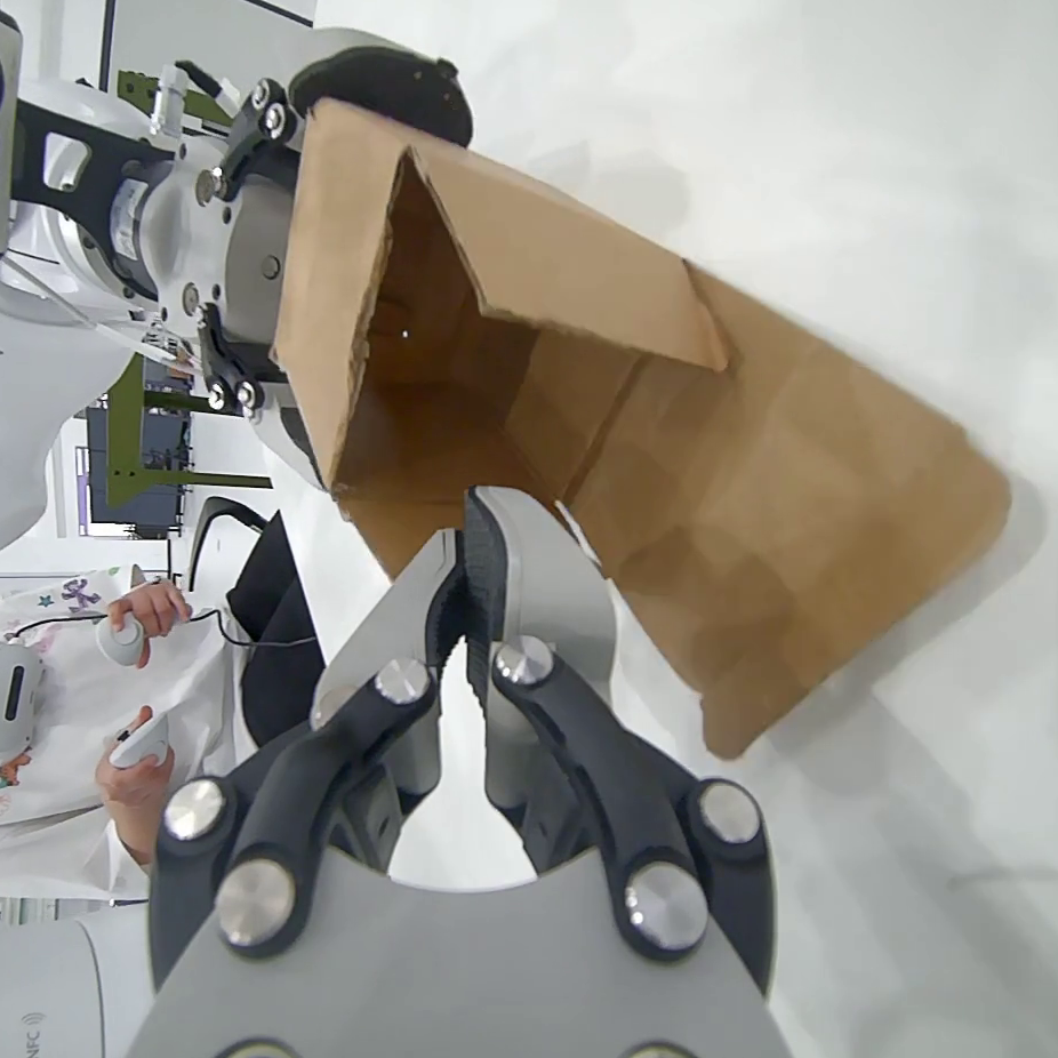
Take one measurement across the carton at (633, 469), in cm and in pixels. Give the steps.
True span ~ 17.4 cm
Edges: (287, 281), (905, 617)
Span in pixels = sqrt((905 - 287)**2 + (617 - 281)**2) = 703 px
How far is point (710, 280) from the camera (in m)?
0.14
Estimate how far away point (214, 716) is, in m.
0.76
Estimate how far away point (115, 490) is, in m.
0.95
